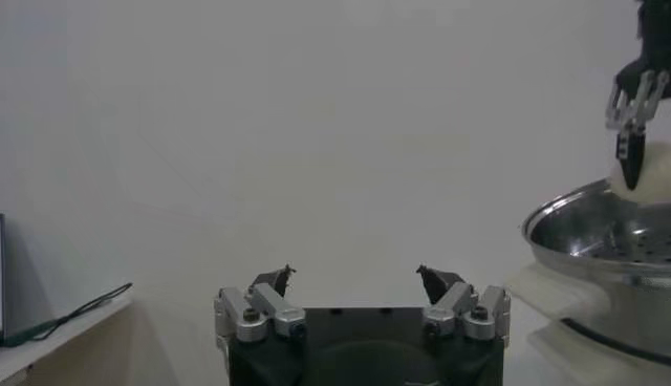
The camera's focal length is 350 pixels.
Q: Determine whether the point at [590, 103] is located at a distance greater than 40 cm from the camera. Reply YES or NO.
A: YES
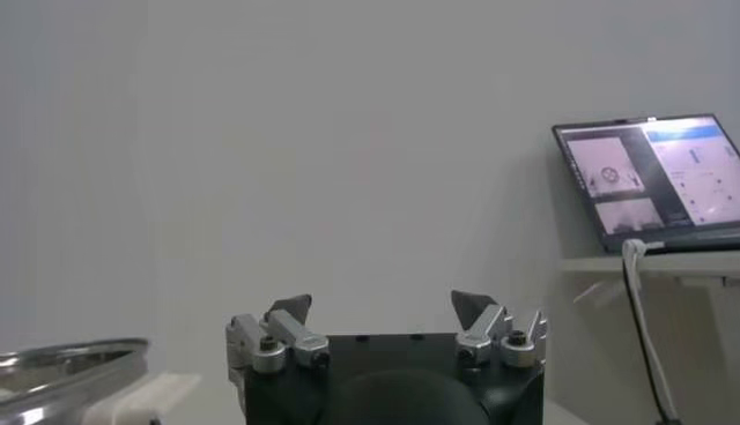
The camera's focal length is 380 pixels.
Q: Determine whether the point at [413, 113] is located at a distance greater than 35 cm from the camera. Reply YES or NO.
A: YES
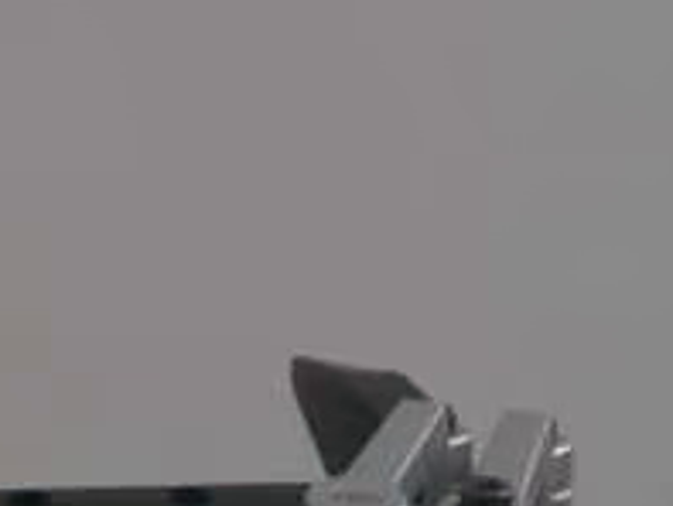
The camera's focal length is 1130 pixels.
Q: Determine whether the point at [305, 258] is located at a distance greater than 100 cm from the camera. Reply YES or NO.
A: NO
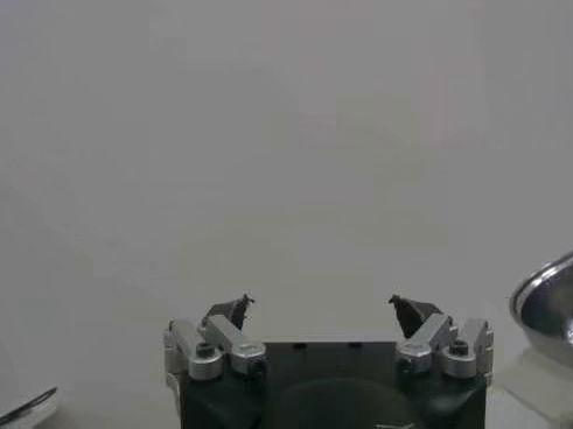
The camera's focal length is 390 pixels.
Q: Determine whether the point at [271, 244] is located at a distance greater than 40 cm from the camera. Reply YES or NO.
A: YES
